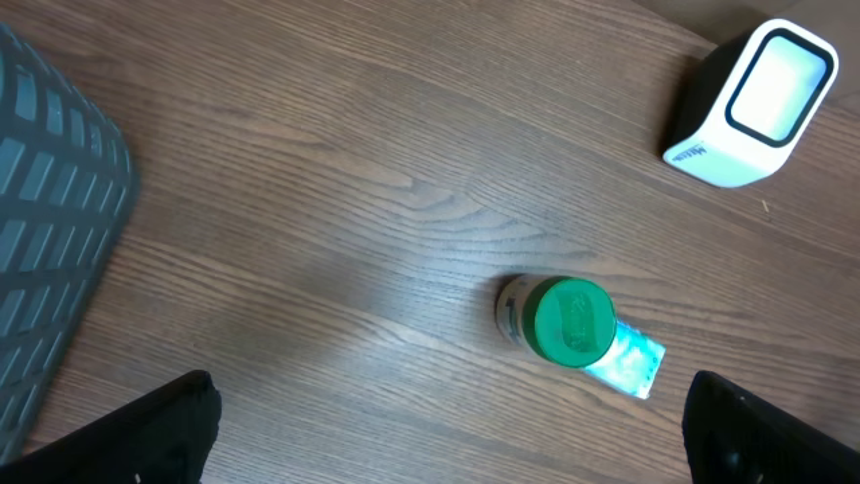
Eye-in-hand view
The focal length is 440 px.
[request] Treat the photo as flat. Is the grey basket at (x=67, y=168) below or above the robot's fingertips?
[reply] above
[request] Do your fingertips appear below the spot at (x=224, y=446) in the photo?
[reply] no
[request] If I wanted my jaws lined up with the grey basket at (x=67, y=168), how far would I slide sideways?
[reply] left: 18.8 cm
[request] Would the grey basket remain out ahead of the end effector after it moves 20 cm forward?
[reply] no
